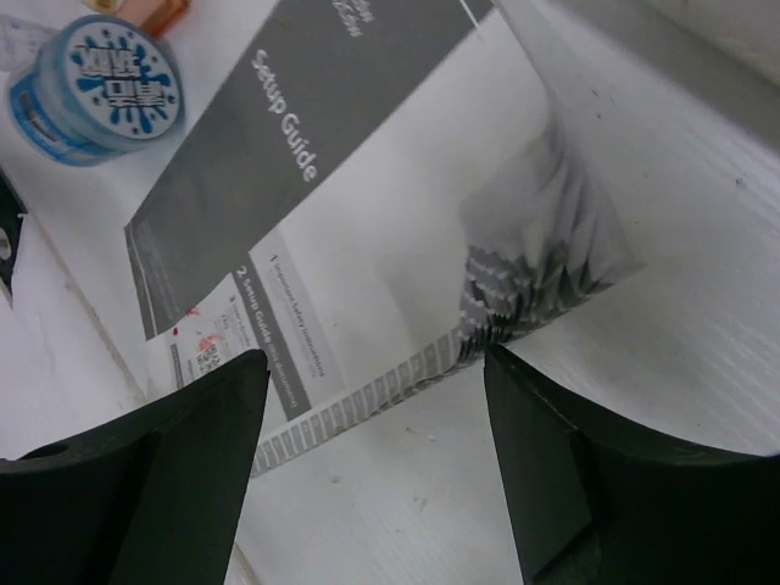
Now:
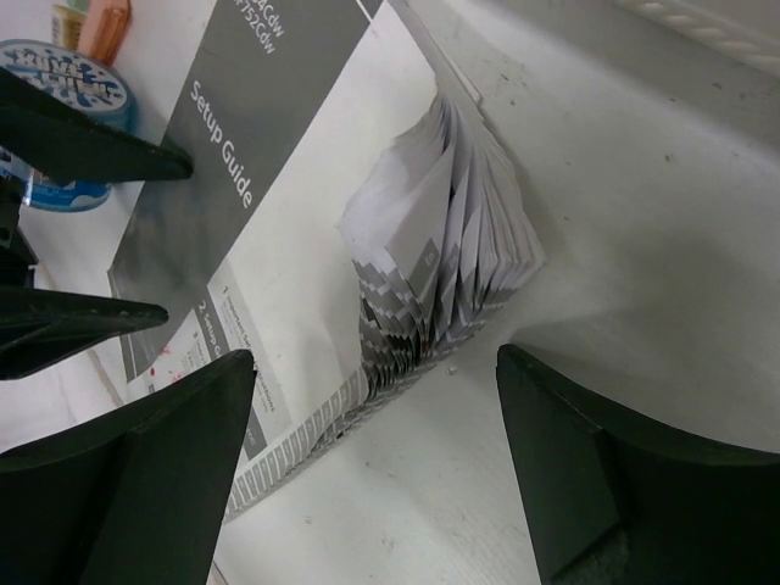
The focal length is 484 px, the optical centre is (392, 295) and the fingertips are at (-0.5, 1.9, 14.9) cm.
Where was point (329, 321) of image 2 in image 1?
[396, 296]
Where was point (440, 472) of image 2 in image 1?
[485, 438]
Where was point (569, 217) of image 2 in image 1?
[640, 222]
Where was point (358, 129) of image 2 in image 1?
[448, 123]
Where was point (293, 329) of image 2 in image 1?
[353, 303]
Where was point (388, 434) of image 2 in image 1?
[439, 402]
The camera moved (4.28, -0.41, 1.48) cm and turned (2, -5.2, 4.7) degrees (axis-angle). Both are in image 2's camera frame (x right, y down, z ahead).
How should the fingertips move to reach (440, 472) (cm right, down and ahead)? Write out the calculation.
Same point in image 1: (485, 438)
Lens distortion: small
Without the rotation = (485, 438) rotated by (-2, 5.2, -4.7) degrees = (545, 450)
Disparity in x = 545 - 440 = 105 px
Pixels from centre = 545 - 392 = 153 px
Depth = (focal length × move right - pixels from centre × move ahead) / disparity = (484 × 4.28 - 153 × 1.48) / 105 = (2071.52 - 226.44) / 105 = 1845.08 / 105 = 17.6 cm
Right of the camera = (x - centre x) × depth / focal length = (440 - 392) × 17.6 / 484 = 1.7 cm
Down from the camera = (y - centre y) × depth / focal length = (472 - 295) × 17.6 / 484 = 6.4 cm
Offset = (right, down, depth) - fingertips = (1.7, 6.4, 17.6) - (-0.5, 1.9, 14.9) = (2.2, 4.5, 2.7) cm
Would the fingertips close on that exact spot? no
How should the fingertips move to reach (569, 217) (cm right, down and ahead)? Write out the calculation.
Same point in image 1: (640, 222)
Lens distortion: small
Without the rotation = (640, 222) rotated by (-2, 5.2, -4.7) degrees = (690, 213)
Disparity in x = 690 - 569 = 121 px
Pixels from centre = 690 - 392 = 298 px
Depth = (focal length × move right - pixels from centre × move ahead) / disparity = (484 × 4.28 - 298 × 1.48) / 121 = (2071.52 - 441.04) / 121 = 1630.48 / 121 = 13.5 cm
Right of the camera = (x - centre x) × depth / focal length = (569 - 392) × 13.5 / 484 = 4.9 cm
Down from the camera = (y - centre y) × depth / focal length = (217 - 295) × 13.5 / 484 = -2.2 cm
Offset = (right, down, depth) - fingertips = (4.9, -2.2, 13.5) - (-0.5, 1.9, 14.9) = (5.4, -4.1, -1.4) cm
Would the fingertips close on that exact spot? no
